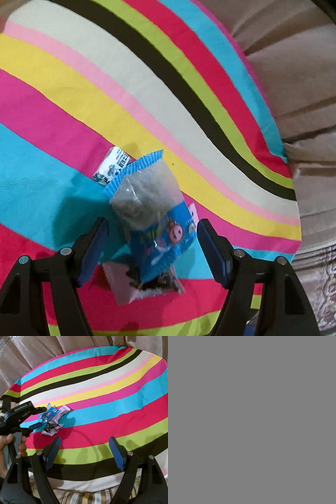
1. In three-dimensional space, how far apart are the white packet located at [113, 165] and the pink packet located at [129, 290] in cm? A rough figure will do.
Roughly 10 centimeters
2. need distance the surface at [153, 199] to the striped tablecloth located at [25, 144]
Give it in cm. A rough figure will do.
Roughly 11 centimeters
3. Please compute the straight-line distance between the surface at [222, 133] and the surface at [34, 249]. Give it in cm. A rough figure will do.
Roughly 34 centimeters
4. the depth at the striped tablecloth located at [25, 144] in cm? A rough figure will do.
Roughly 8 centimeters
